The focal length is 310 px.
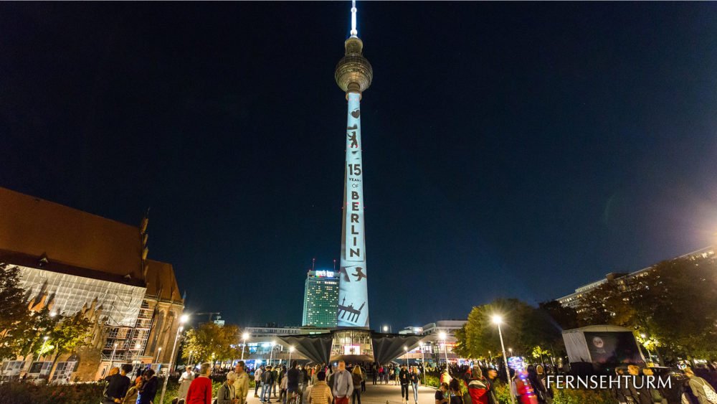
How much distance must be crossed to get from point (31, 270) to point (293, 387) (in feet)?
131

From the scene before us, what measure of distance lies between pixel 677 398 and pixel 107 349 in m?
58.8

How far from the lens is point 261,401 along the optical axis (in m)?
16.9

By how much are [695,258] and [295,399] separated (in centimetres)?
3996

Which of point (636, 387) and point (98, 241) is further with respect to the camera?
point (98, 241)

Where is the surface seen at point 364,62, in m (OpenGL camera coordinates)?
(1.32, 30.05, -67.00)

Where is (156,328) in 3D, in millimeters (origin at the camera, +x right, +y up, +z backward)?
(-32924, -20585, -50594)

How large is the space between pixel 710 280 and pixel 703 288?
4.44 ft

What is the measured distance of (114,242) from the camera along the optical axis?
47.1 meters

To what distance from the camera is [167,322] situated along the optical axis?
52.7 metres

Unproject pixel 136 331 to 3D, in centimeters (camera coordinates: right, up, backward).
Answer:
(-3432, -2007, -4797)

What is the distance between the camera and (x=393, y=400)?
54.6ft

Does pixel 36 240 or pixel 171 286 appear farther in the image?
pixel 171 286

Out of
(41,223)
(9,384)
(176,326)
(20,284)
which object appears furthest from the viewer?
(176,326)

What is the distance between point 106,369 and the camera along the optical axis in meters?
39.8

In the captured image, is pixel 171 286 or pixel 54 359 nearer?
pixel 54 359

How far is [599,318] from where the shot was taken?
132 feet

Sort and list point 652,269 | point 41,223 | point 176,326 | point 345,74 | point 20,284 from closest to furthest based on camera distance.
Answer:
point 20,284 → point 652,269 → point 41,223 → point 176,326 → point 345,74

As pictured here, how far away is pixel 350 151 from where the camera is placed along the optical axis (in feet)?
188

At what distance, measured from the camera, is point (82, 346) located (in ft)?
117

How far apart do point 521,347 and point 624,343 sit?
83.6 ft

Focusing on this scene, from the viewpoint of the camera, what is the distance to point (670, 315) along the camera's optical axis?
93.9 feet

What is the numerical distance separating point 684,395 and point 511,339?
123 ft
